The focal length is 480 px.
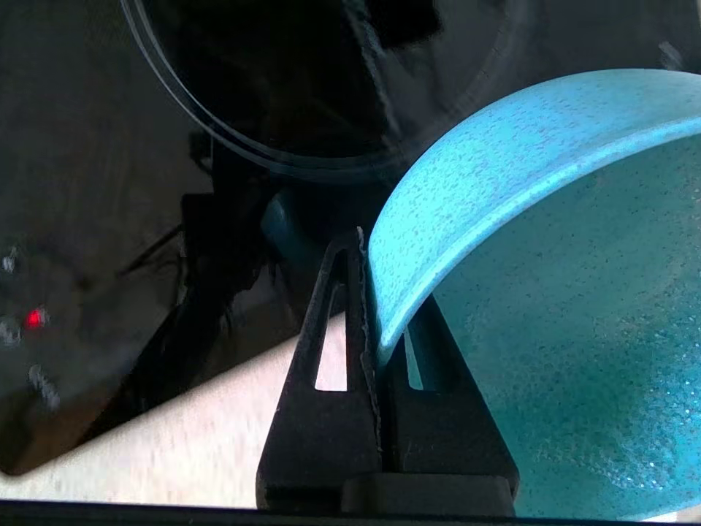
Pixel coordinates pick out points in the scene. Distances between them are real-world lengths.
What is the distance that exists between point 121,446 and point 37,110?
168 millimetres

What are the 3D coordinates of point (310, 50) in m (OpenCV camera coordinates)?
(-0.020, -0.103, 0.229)

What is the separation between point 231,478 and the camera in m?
0.261

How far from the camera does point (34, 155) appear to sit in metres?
0.197

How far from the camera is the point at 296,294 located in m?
0.252

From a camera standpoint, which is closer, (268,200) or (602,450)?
(602,450)

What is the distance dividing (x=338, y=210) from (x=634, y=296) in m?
0.137

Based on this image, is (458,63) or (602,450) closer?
(602,450)

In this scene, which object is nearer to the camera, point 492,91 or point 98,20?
point 98,20

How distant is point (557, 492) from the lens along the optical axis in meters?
0.174

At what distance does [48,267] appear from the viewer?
20.6 centimetres

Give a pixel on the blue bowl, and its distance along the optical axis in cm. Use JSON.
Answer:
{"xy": [580, 292], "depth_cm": 18.2}

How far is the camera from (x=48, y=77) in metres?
0.195

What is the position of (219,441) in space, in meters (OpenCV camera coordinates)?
(-0.072, 0.098, 0.255)

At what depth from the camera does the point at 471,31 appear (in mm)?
256

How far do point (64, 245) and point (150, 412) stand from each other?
9.6 centimetres

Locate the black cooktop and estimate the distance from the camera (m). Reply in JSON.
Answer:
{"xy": [33, 220], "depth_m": 0.201}

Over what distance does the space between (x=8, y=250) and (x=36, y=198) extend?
0.087 ft

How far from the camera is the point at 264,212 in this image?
0.239 metres
